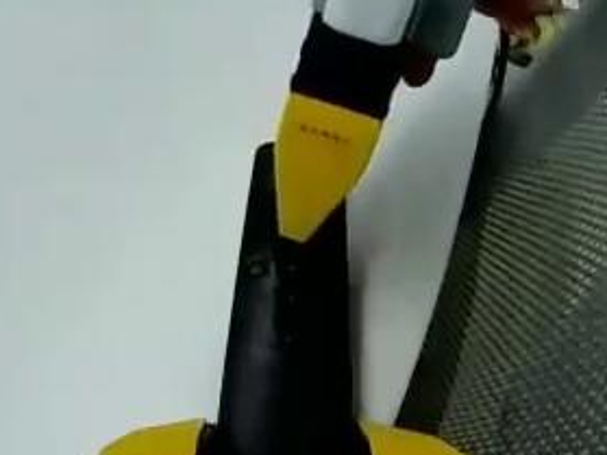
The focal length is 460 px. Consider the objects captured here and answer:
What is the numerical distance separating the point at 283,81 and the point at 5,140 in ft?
0.536

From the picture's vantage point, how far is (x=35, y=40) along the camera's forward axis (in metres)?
0.301

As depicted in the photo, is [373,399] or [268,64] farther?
[268,64]

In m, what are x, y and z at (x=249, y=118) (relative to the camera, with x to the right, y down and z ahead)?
(-0.027, -0.054, 0.225)

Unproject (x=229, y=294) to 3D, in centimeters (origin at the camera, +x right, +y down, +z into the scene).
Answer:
(-2.6, 2.4, 15.9)

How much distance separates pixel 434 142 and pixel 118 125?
0.160 m

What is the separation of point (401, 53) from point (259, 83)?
0.154m

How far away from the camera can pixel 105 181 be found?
0.640 ft

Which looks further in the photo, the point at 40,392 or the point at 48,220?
the point at 48,220

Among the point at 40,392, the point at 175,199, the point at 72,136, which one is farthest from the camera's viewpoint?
the point at 72,136

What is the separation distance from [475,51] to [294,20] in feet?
0.420

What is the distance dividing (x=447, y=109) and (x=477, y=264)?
0.095 meters

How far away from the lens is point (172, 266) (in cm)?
16.6

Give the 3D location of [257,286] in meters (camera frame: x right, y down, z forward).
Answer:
(-0.013, 0.017, 0.133)

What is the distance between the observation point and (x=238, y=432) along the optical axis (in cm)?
10.6

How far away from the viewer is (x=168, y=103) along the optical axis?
9.22 inches

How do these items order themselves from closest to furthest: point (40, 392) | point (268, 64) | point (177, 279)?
point (40, 392) < point (177, 279) < point (268, 64)

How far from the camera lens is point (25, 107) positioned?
237 millimetres

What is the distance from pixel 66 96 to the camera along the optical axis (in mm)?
242

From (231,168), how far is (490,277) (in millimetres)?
118

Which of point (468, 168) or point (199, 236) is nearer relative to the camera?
point (199, 236)

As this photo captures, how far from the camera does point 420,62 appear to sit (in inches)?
5.37

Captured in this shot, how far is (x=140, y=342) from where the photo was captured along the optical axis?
145 millimetres
